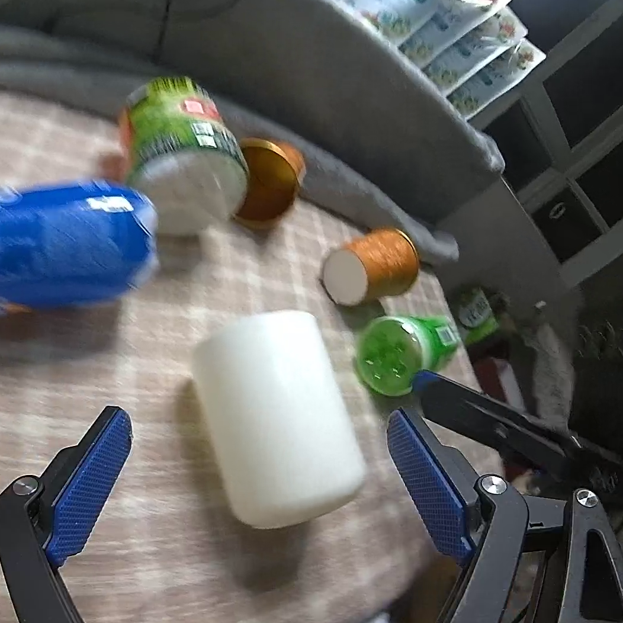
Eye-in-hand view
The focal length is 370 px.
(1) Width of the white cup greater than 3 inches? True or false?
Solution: false
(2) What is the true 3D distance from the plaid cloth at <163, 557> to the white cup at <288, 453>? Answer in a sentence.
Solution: The real-world distance between the plaid cloth at <163, 557> and the white cup at <288, 453> is approximately 3.2 inches.
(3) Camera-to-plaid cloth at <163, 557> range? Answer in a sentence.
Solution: Looking through the camera, the plaid cloth at <163, 557> is about 5.5 inches away.
